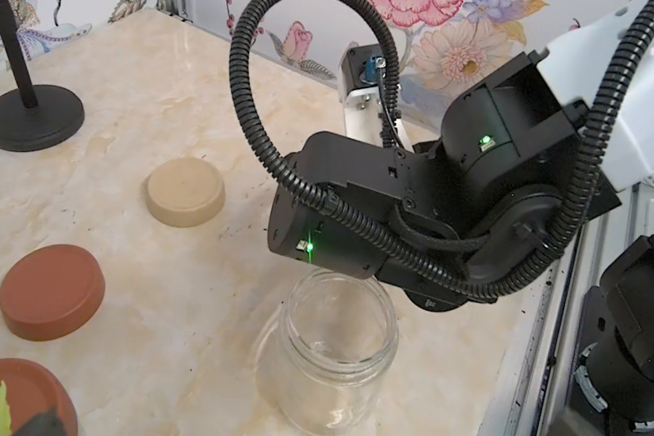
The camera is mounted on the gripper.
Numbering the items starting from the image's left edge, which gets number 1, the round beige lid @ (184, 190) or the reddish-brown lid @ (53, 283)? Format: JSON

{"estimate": "the reddish-brown lid"}

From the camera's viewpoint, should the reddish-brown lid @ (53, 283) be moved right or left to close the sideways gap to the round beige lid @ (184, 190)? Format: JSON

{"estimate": "right"}

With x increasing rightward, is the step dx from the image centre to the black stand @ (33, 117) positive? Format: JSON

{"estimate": "no"}

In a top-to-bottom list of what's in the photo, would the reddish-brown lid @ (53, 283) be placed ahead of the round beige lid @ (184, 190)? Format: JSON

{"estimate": "no"}

